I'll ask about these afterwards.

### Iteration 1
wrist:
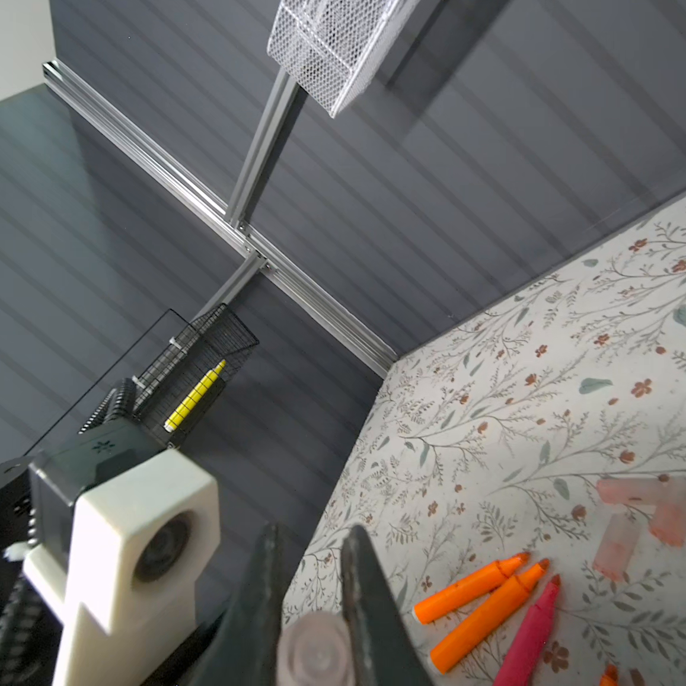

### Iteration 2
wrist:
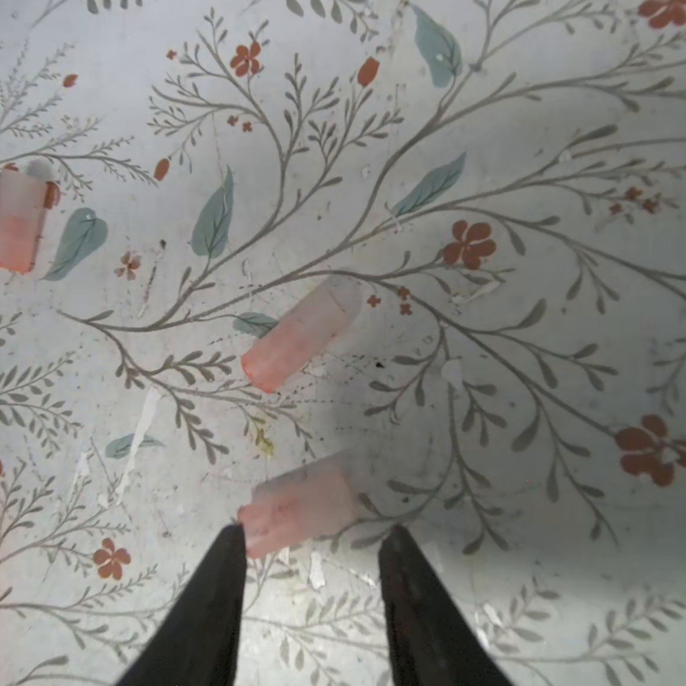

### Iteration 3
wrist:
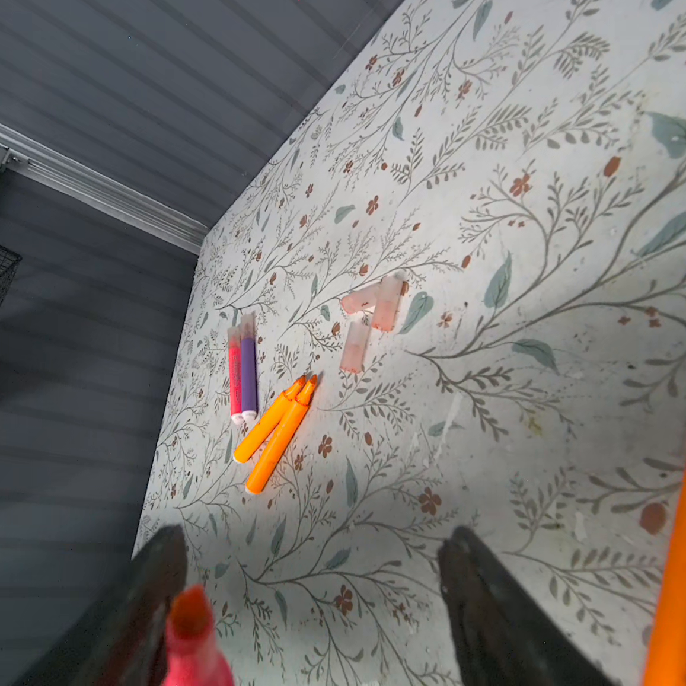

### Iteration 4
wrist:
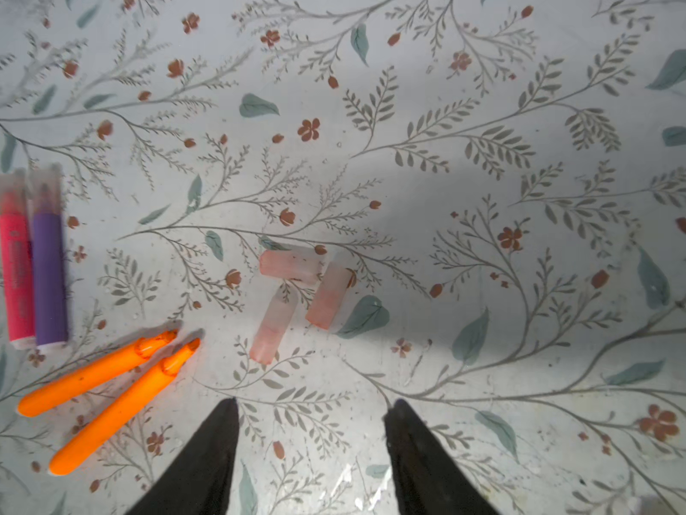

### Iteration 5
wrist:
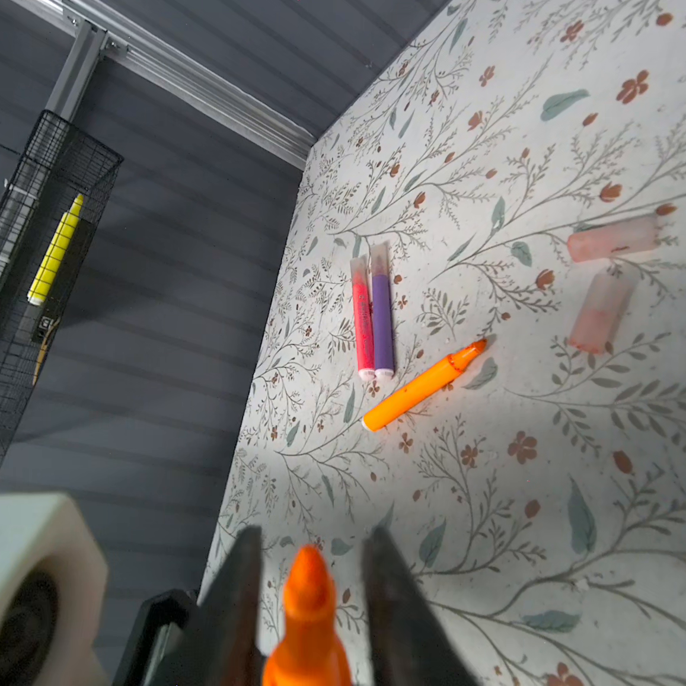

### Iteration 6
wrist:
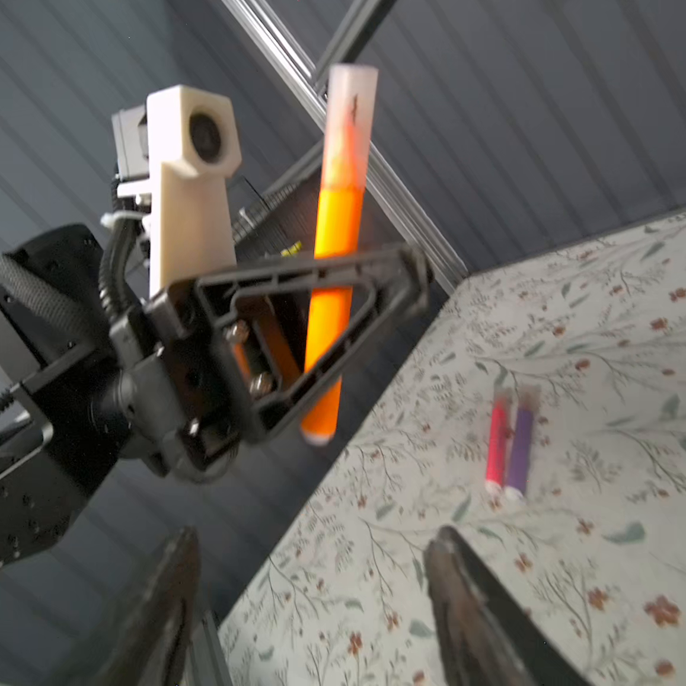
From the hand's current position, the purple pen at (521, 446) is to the right.
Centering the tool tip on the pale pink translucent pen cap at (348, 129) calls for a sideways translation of 0.5 inches to the right.
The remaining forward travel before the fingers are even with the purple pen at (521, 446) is 9.3 inches.
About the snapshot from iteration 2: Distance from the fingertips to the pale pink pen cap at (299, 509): 1.5 inches.
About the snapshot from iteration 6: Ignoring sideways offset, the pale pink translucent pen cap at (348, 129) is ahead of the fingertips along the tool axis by 3.2 inches.
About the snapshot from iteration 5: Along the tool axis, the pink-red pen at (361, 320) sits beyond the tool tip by 10.8 inches.
